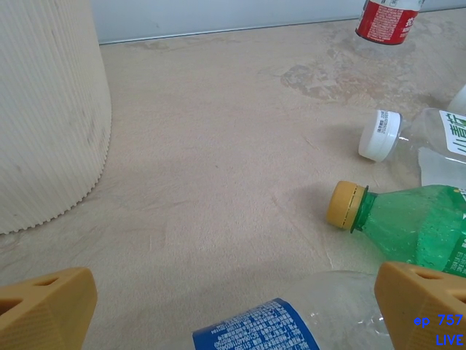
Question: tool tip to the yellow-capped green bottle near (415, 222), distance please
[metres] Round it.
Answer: Something like 0.12 m.

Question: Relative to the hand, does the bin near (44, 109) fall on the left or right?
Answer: I'd say left.

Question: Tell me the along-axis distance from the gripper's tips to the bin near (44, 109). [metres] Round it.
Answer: 0.07 m or so.

